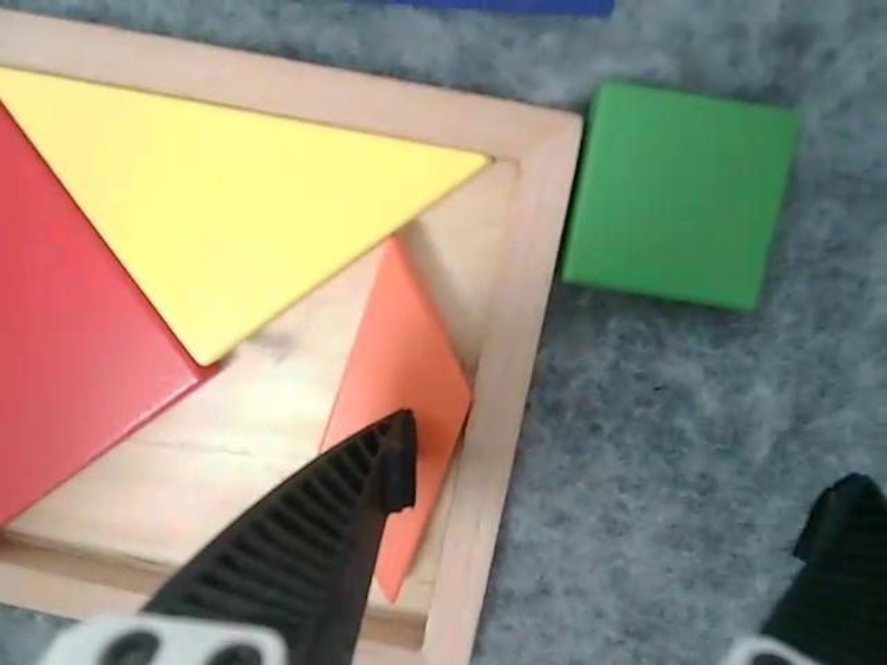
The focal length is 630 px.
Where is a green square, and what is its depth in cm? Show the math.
Pixel: (679, 194)
Edge pixels: (575, 177), (777, 213)
Size in the image = sqrt((777 - 575)**2 + (213 - 177)**2) = 205 px
True size ~ 3.6 cm
Depth = focal length * true size / size in the image = 630 * 3.6 / 205 = 11.1 cm
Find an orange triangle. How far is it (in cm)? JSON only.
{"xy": [409, 366], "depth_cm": 13.5}
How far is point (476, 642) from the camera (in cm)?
14.1
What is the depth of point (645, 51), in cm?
11.9
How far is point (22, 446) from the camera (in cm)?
14.0
